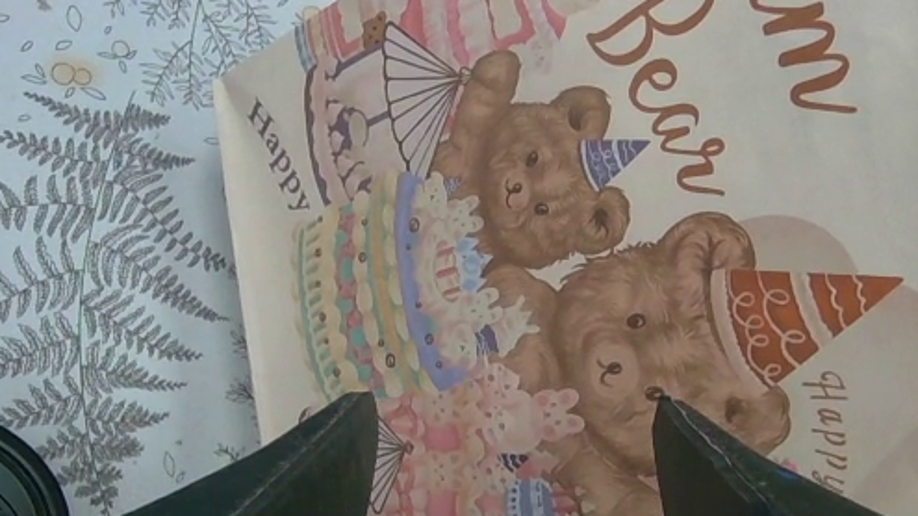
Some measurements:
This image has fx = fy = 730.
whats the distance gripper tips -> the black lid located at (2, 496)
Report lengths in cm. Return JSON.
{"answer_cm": 19.1}
